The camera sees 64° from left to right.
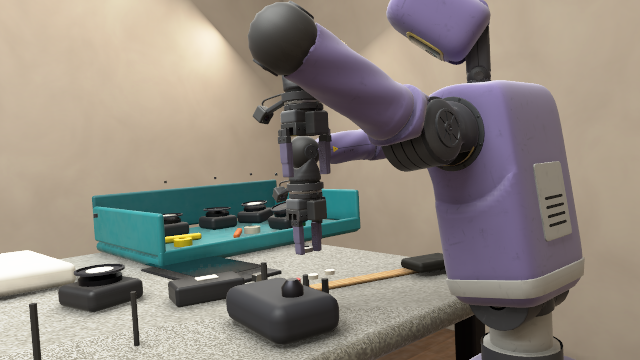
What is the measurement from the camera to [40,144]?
2746 mm

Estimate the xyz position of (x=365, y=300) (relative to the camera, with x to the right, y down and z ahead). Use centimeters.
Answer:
(9.8, 26.0, 111.1)

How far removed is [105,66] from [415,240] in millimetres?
2076

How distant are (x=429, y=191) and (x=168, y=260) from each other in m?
1.83

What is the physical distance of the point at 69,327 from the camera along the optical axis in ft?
3.38

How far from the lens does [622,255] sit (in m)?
2.25

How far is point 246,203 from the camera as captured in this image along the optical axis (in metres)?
2.25

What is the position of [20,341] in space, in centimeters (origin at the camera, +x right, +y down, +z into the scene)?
(-55.9, 30.2, 96.3)

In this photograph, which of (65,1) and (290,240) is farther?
(65,1)

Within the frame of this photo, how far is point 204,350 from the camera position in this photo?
2.851 feet

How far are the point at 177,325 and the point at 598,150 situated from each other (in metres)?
2.03

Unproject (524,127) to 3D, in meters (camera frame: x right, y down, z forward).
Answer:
(0.289, -0.074, 0.728)

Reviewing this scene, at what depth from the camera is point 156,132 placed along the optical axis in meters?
3.18

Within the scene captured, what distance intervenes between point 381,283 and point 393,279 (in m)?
0.05

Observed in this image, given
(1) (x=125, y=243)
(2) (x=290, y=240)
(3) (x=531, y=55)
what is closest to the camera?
(1) (x=125, y=243)

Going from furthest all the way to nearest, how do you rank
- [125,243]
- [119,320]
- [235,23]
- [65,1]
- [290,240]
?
[235,23] > [65,1] > [290,240] > [125,243] > [119,320]

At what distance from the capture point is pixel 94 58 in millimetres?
2930

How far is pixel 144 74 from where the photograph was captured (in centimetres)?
312.6

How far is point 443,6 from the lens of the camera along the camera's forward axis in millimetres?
784

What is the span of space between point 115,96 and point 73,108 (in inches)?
9.76

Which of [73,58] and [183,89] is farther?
[183,89]

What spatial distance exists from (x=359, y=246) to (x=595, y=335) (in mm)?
1492

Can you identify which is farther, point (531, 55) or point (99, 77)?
point (99, 77)
